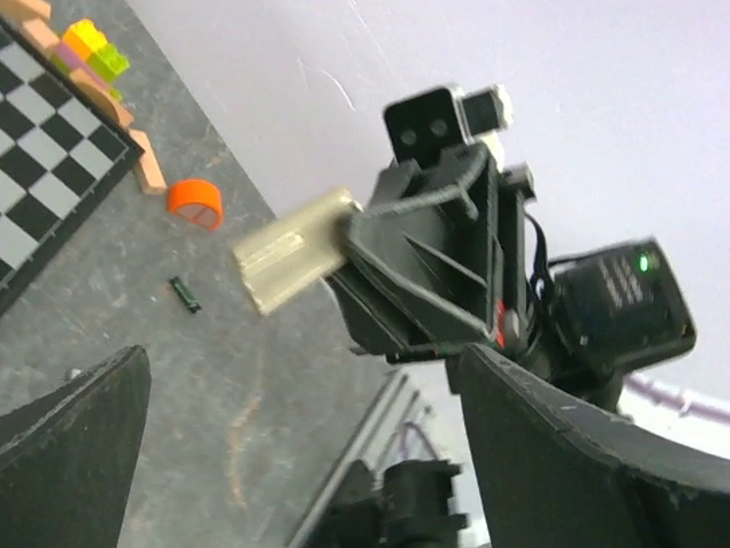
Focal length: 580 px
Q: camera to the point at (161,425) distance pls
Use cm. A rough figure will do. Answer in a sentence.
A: I'd estimate 49 centimetres.
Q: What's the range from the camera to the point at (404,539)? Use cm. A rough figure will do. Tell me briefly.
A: Around 50 centimetres.
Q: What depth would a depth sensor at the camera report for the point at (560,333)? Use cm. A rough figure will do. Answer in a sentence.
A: I'd estimate 32 centimetres.
